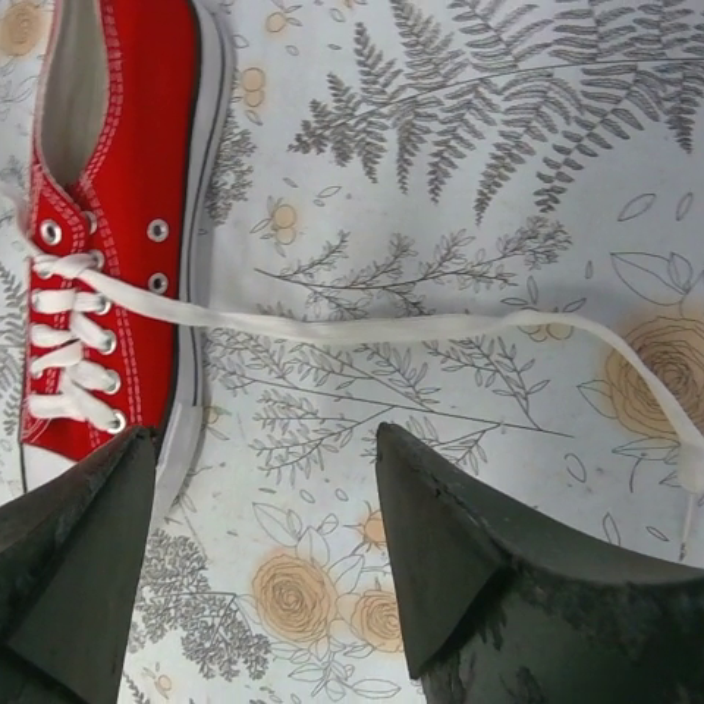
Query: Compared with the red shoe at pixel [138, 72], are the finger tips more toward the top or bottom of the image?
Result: The finger tips are closer to the bottom edge than the red shoe at pixel [138, 72].
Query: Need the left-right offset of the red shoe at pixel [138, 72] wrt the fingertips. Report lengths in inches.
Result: Best guess: 1.8 inches left.
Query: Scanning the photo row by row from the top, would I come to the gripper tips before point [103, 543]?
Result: Yes.
